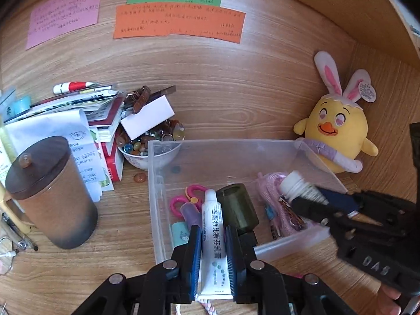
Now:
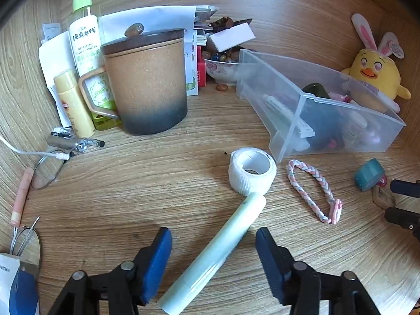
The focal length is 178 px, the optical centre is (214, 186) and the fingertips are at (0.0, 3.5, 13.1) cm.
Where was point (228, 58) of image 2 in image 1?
[142, 146]
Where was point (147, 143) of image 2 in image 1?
[66, 257]
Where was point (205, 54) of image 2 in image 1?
[119, 141]
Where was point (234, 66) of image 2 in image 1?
[146, 159]
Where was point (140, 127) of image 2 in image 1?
[58, 244]
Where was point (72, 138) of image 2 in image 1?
[15, 233]
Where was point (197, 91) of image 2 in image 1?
[112, 186]
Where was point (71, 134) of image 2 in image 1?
[14, 228]
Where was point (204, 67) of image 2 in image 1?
[114, 163]
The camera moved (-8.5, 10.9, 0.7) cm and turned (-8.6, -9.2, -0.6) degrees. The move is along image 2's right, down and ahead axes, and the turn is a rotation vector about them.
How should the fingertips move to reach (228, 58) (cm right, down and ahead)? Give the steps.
Match in image 1: (142, 146)
Lens distortion: too large to triangulate
Depth ≈ 23.0 cm
Right of the camera ≈ 2.3 cm
Down from the camera ≈ -20.4 cm
From the fingertips = (right, down, depth) − fingertips = (2.3, -20.4, 23.0) − (0.0, 3.5, 13.1) = (2.3, -23.9, 9.9) cm
Is that point where the fingertips would close? no
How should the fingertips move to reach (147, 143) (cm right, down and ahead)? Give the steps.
Match in image 1: (66, 257)
Lens distortion: too large to triangulate
Depth ≈ 18.5 cm
Right of the camera ≈ -7.5 cm
Down from the camera ≈ -4.8 cm
From the fingertips = (right, down, depth) − fingertips = (-7.5, -4.8, 18.5) − (0.0, 3.5, 13.1) = (-7.5, -8.3, 5.4) cm
Is that point where the fingertips would close? no
